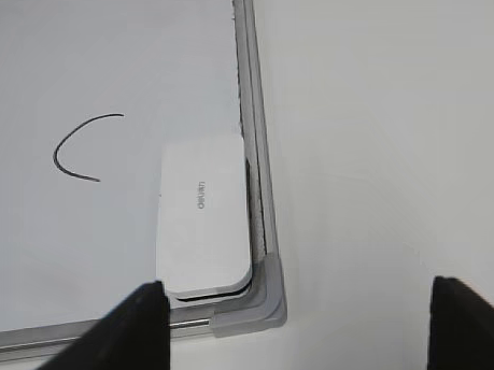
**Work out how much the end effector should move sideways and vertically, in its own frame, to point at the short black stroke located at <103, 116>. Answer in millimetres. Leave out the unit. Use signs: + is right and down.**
-159, 46

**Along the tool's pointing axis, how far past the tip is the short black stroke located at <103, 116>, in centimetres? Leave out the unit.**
35.2

